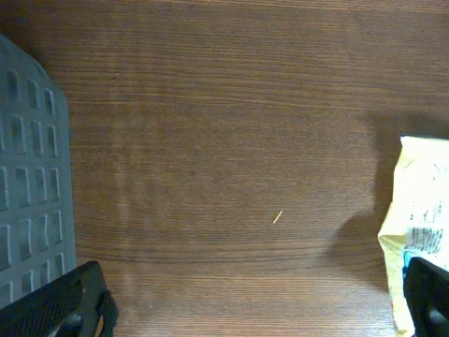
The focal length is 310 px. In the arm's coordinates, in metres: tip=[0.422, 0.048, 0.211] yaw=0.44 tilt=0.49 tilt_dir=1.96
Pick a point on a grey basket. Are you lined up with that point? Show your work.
Grey basket: pixel (16, 241)
Going straight down, the gripper lands at: (250, 208)
Error right in the picture ≈ -0.159 m
Error up in the picture ≈ -0.013 m
Picture right, in the arm's axes = (cos(yaw), sin(yaw)) = (cos(0.44), sin(0.44)) = (0.905, 0.426)
Picture up, in the arm's axes = (-sin(yaw), cos(yaw)) = (-0.426, 0.905)
Move = error right × picture right + error up × picture up = -0.159 × (0.905, 0.426) + (-0.013) × (-0.426, 0.905) = (-0.138, -0.079) m
New position = tip + move = (0.422, 0.048) + (-0.138, -0.079) = (0.284, -0.031) m
Distance to move = √((-0.138)² + (-0.079)²) = 0.159 m
Lined up (within 0.02 m)? 0.159 ≥ 0.02, so no
